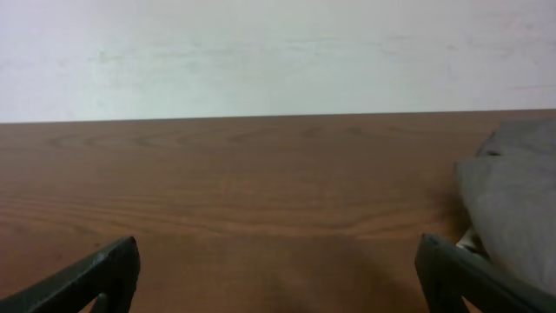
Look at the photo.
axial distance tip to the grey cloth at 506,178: 0.130 m
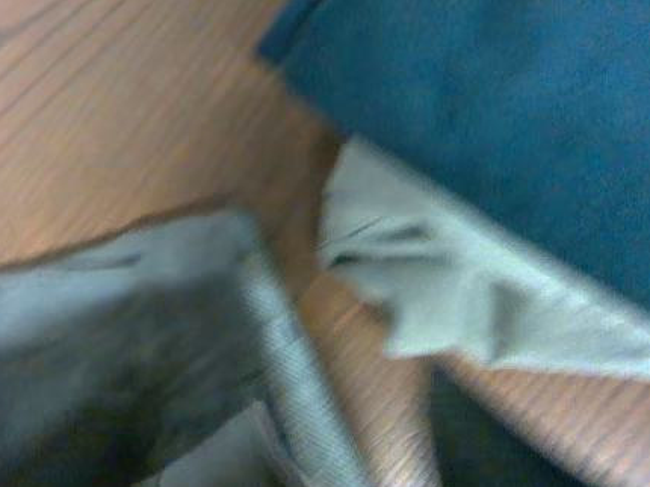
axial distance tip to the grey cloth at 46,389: 0.106 m
